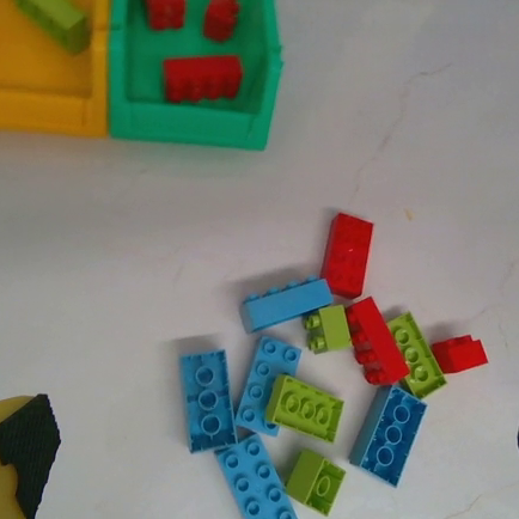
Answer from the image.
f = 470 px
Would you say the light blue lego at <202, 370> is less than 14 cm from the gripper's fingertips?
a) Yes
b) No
b) No

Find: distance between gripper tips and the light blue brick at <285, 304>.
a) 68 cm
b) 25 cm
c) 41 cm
b) 25 cm

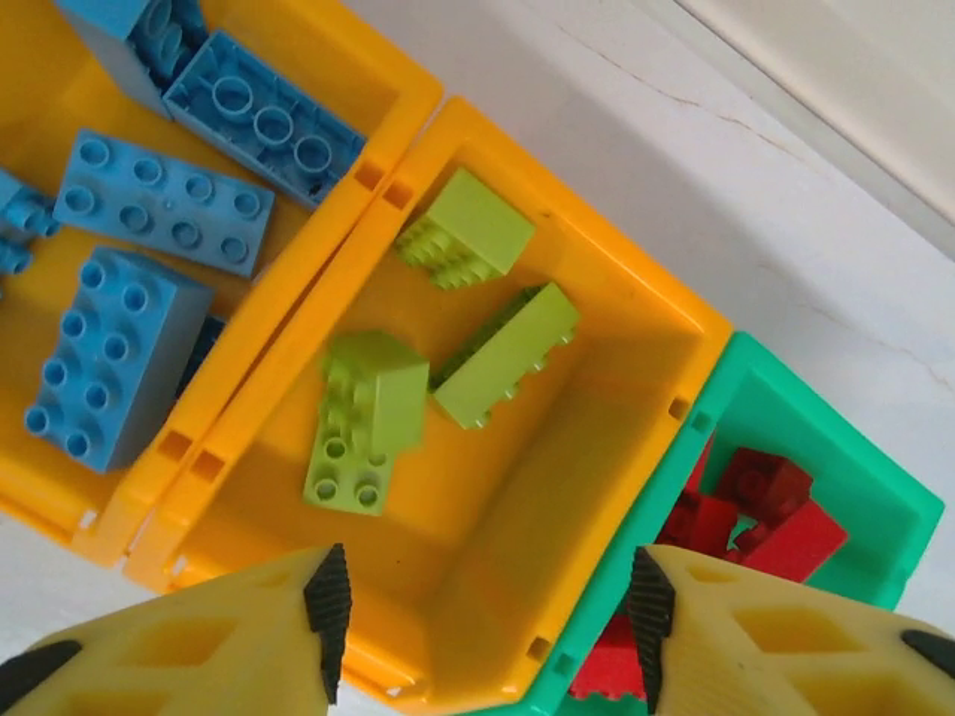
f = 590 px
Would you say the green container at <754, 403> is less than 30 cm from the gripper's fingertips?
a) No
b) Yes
b) Yes

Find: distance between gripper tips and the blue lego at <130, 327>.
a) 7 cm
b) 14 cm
b) 14 cm

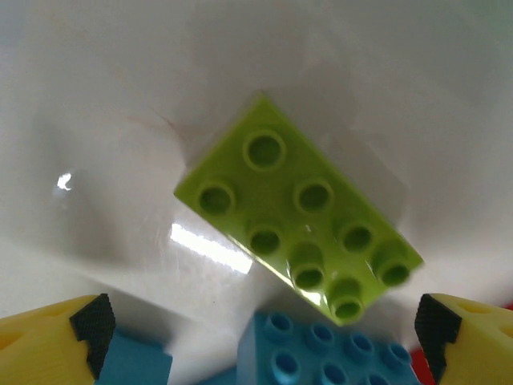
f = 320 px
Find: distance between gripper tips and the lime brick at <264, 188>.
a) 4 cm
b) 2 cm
a) 4 cm

